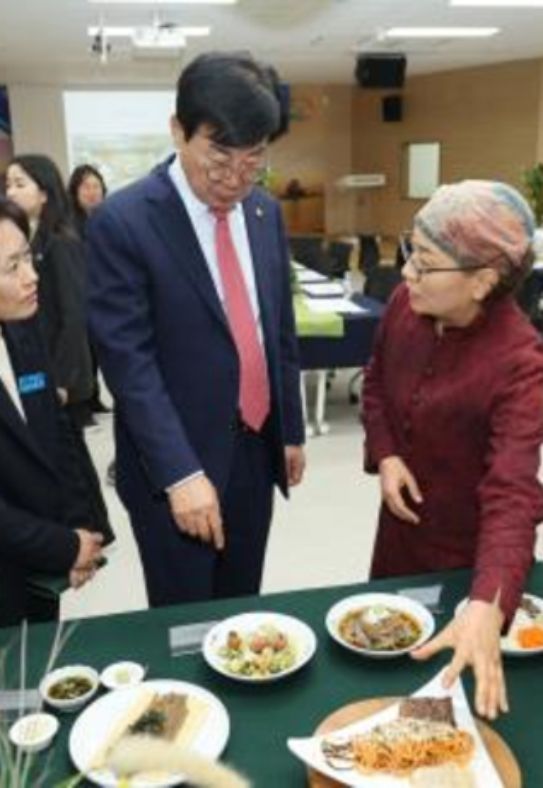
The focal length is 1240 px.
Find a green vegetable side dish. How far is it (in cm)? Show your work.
Location: (258, 652)
Endpoints: (219, 655), (296, 650)
Apparent span = sqrt((296 - 219)^2 + (655 - 650)^2) = 77 px
Physical span: about 14.1 cm
Depth = focal length * physical span / apparent span = 1240 * 14.1 / 77 = 227.1 cm
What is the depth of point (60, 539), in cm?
268.5
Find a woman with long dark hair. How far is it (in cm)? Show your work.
Location: (60, 294)
Endpoints: (33, 154), (108, 541)
Apparent span = sqrt((108 - 33)^2 + (541 - 154)^2) = 394 px
Physical span: about 149.1 cm
Depth = focal length * physical span / apparent span = 1240 * 149.1 / 394 = 469.2 cm
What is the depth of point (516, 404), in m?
2.41
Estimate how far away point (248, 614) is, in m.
2.41
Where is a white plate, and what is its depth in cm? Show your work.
Location: (251, 626)
Endpoints: (204, 645), (315, 638)
Apparent span = sqrt((315 - 204)^2 + (645 - 638)^2) = 111 px
Physical span: about 21.0 cm
Depth = focal length * physical span / apparent span = 1240 * 21.0 / 111 = 234.6 cm
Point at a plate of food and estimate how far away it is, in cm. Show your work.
Location: (149, 734)
Endpoints: (70, 752), (227, 717)
Apparent span = sqrt((227 - 70)^2 + (752 - 717)^2) = 161 px
Physical span: about 27.1 cm
Depth = focal length * physical span / apparent span = 1240 * 27.1 / 161 = 208.7 cm
